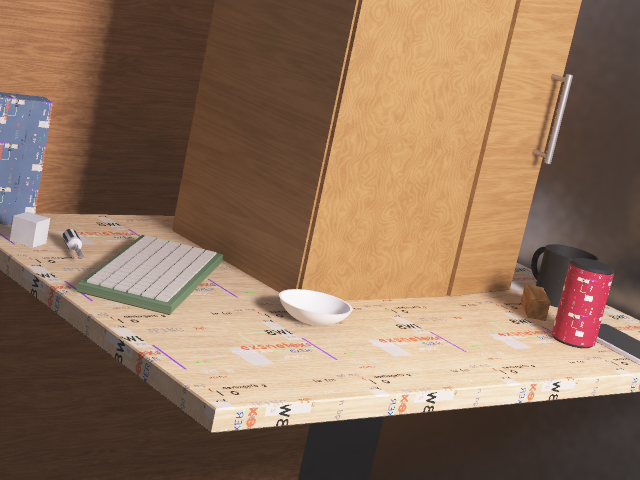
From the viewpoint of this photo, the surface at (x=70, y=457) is 270 centimeters away.
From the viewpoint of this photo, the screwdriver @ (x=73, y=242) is 207 centimeters away.
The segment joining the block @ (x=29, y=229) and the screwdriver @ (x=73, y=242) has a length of 6 centimeters.
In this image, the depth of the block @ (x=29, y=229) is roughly 205 centimeters.
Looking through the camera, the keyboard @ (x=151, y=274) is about 199 centimeters away.
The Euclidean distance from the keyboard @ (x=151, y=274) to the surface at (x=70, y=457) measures 83 centimeters.
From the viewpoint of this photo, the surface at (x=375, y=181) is 208 centimeters away.
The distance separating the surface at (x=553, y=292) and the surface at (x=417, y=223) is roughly 30 centimeters.
